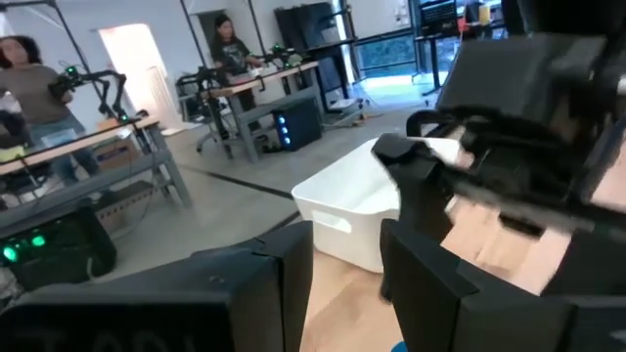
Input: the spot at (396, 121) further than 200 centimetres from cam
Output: Yep
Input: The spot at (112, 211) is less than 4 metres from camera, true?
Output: Yep
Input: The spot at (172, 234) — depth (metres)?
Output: 2.542 metres
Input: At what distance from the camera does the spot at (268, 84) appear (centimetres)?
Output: 389.1 centimetres
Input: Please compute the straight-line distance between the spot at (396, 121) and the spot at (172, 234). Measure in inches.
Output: 100.9 inches
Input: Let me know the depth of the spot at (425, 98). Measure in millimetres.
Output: 4016 millimetres
